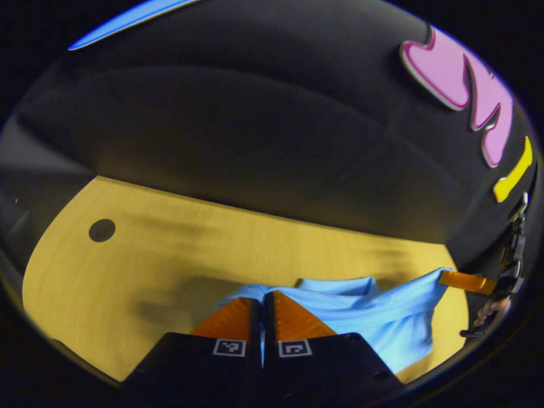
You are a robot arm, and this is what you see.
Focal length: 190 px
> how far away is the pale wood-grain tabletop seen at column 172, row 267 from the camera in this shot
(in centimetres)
23.3 cm.
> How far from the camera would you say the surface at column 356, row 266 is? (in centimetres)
I'd say 31.5 cm.
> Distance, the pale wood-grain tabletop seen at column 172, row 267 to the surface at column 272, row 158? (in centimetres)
Estimated: 22.1 cm.
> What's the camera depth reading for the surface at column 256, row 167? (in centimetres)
Roughly 24.3 cm.
